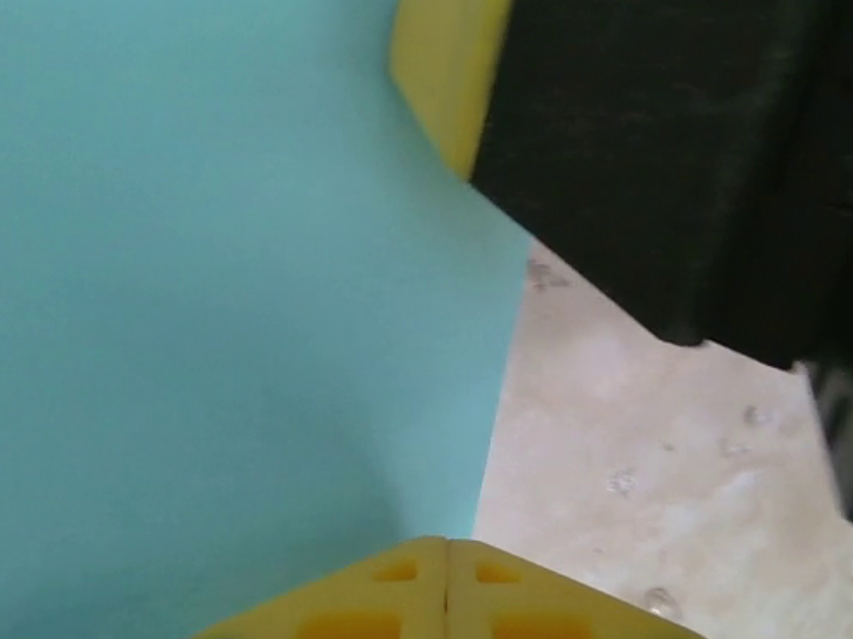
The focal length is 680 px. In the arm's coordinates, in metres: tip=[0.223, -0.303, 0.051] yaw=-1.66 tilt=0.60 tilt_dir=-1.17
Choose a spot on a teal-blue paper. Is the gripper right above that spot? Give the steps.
Teal-blue paper: at (209, 301)
Where the gripper would land: (342, 477)
Gap right in the image: about -0.021 m
Gap up in the image: about 0.034 m
Image right, in the arm's axes = (cos(yaw), sin(yaw)) = (cos(-1.66), sin(-1.66)) = (-0.089, -0.996)
Image up, in the arm's axes = (-sin(yaw), cos(yaw)) = (0.996, -0.089)
Move = gap right * image right + gap up * image up = -0.021 * (-0.089, -0.996) + 0.034 * (0.996, -0.089) = (0.036, 0.018) m
Target = tip + move = (0.223, -0.303) + (0.036, 0.018) = (0.259, -0.285) m
Distance to move = sqrt(0.036^2 + 0.018^2) = 0.040 m
Lined up (within 0.02 m)? 0.040 >= 0.02, so no
